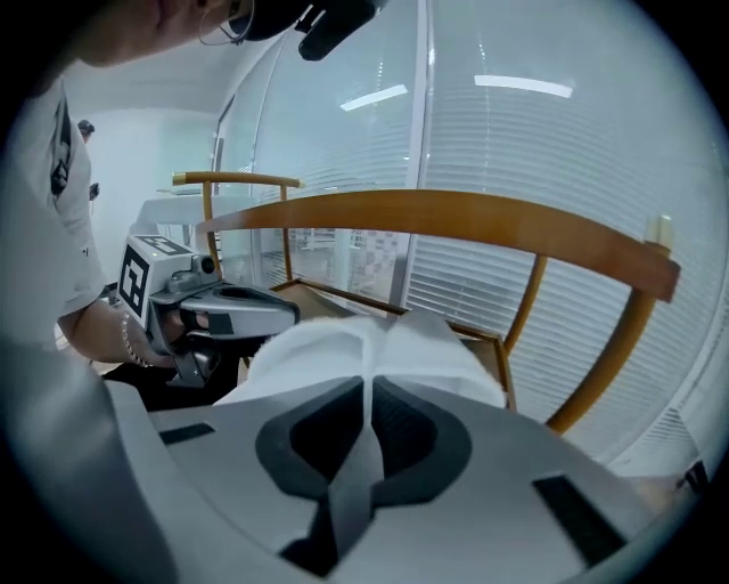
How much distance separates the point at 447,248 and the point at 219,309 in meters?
0.457

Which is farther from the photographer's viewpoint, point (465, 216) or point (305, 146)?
point (305, 146)

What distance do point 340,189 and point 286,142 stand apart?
493mm

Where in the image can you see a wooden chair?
(527, 302)

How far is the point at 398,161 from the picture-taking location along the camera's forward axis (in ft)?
1.340

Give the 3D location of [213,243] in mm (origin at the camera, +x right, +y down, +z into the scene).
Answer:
(-391, -123, 348)

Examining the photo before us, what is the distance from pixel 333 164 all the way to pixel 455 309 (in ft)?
2.067

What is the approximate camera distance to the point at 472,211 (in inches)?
2.99

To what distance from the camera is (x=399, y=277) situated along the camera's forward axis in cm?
48.4

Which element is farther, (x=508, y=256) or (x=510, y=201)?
(x=508, y=256)

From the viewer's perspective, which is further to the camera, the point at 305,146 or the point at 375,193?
the point at 305,146

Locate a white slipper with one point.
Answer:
(342, 342)

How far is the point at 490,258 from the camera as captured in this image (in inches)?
14.10

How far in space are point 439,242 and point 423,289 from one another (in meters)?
0.136

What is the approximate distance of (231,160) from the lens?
1079mm

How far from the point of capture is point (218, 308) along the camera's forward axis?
115 millimetres

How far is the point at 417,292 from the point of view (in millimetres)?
486

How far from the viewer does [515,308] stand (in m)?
0.350

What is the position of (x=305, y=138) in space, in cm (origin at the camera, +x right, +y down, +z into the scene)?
(-25.9, -65.8, 57.5)
